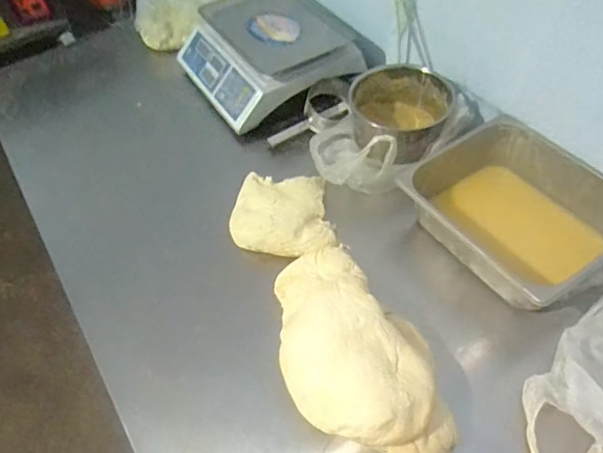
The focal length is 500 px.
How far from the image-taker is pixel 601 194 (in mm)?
817

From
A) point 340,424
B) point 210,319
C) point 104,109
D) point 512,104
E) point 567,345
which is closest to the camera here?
point 340,424

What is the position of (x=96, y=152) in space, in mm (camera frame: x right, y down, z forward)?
(-440, -157, 1109)

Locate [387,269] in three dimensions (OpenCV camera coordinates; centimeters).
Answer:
(16.7, 8.5, 96.7)

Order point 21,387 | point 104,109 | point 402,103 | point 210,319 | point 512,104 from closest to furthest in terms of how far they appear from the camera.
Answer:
point 210,319
point 512,104
point 402,103
point 104,109
point 21,387

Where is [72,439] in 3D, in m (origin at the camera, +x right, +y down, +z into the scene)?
(-0.703, 0.655, 1.533)

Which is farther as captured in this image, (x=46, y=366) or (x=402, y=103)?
(x=46, y=366)

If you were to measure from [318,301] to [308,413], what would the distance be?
0.542ft

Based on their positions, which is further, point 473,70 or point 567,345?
point 473,70

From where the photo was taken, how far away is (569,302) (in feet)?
2.578

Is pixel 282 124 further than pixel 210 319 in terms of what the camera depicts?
Yes

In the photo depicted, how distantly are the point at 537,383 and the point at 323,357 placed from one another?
303mm

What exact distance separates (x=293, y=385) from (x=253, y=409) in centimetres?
8.8

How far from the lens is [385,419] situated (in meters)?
0.601

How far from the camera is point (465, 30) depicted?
0.956 m

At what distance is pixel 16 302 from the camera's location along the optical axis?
1.824m

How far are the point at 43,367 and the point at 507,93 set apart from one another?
1631 millimetres

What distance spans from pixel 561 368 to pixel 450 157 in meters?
0.402

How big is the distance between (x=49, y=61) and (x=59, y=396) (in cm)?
102.3

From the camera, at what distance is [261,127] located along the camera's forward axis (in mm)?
1100

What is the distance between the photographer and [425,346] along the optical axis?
2.332 feet

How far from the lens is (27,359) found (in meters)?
1.716

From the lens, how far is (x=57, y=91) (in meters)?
1.249
